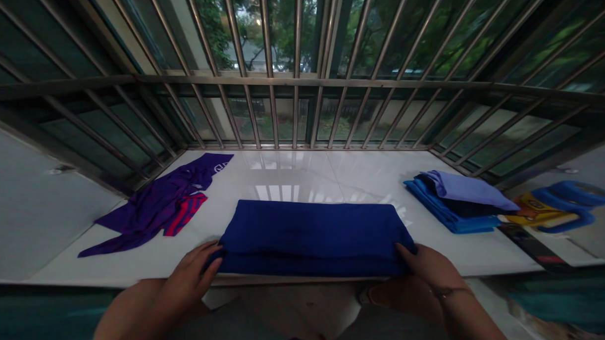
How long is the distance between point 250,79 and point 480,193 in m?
0.929

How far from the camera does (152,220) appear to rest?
18.52 inches

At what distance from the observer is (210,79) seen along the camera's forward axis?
1.771ft

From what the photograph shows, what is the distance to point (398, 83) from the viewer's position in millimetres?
599

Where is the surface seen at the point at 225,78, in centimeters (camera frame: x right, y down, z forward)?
(-29.2, -45.4, 54.4)

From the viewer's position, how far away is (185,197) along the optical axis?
0.539 m

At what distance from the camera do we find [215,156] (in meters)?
0.777

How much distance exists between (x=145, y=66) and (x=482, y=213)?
1.326m

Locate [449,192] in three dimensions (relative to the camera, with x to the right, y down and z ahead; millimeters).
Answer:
(460, 94, 505)

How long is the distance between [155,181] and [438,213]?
42.31 inches

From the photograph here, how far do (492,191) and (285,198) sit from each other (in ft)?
3.929

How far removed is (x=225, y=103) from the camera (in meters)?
0.628

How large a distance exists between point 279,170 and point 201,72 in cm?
76.5

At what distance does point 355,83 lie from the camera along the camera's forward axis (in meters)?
0.591

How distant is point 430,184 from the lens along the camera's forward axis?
1.889ft

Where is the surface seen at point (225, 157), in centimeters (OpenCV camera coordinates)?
(-40.6, -8.5, 78.5)

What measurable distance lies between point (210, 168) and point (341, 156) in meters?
0.737

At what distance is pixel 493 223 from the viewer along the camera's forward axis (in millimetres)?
522
